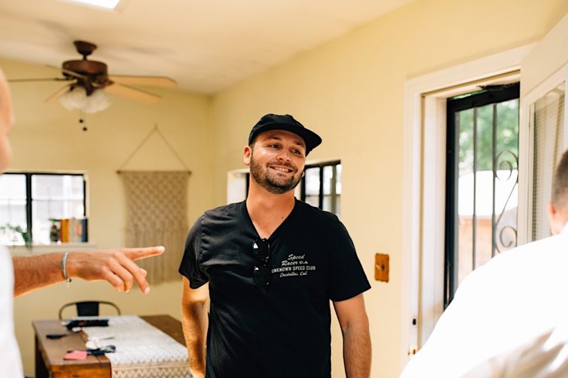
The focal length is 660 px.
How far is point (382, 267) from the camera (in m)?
3.494
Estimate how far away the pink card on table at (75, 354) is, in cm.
358.1
